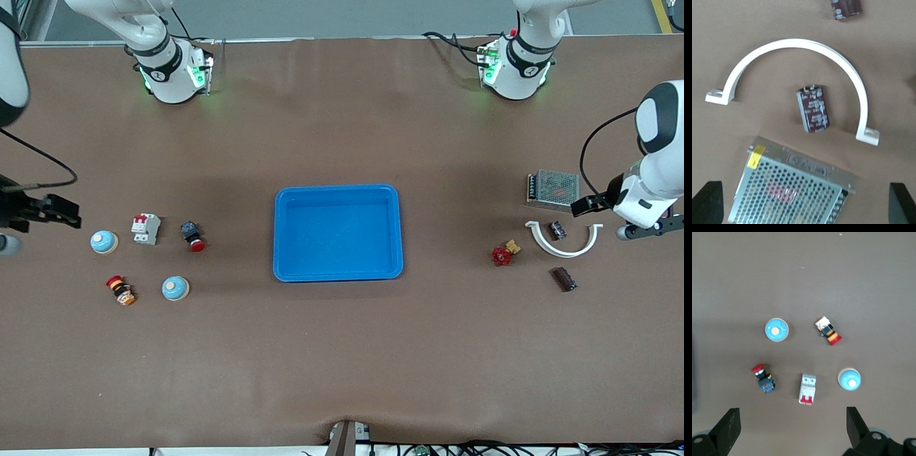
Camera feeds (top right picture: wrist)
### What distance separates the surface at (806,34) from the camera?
31.3 cm

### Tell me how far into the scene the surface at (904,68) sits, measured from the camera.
31.1 cm

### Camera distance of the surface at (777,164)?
33.1 cm

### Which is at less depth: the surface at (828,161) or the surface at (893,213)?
the surface at (893,213)

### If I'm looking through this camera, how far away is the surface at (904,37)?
30.0 cm

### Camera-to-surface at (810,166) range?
34.7 cm

